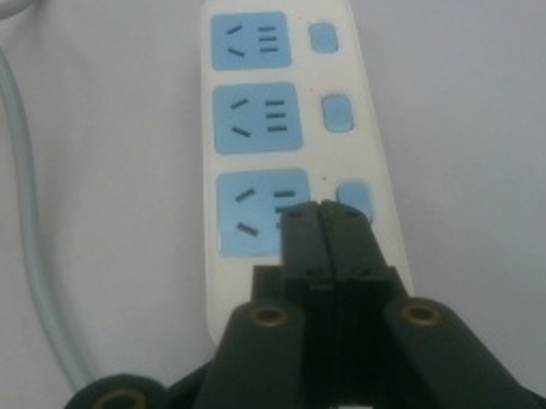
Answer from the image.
**Give me the range from the camera to point (x=168, y=330).**
178mm.

**How far away does point (x=335, y=140) sit from the point where this was shot?**
182mm.

**camera to point (x=215, y=33) distance pls**
206mm.

**is point (x=440, y=251) further away than 280mm from cam**
No.

**In this photo, does point (x=523, y=178) lie less than 360mm from the point the shot was taken from?**
Yes.

**Point (x=163, y=307) is it farther from camera than point (x=480, y=155)?**
No.

